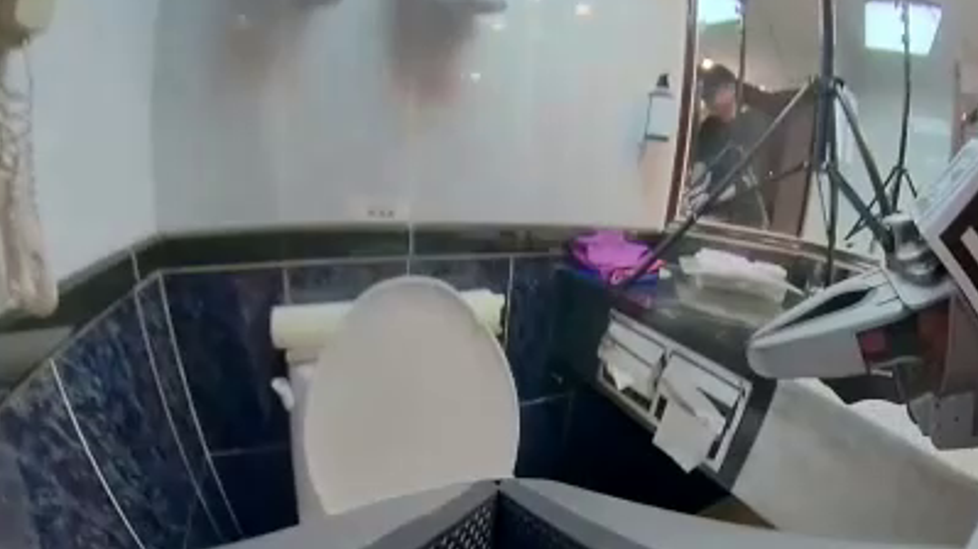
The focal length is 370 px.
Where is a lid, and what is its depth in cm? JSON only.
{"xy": [410, 405], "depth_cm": 56.4}
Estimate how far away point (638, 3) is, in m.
0.731
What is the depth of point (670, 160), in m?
0.913
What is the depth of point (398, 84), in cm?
60.3
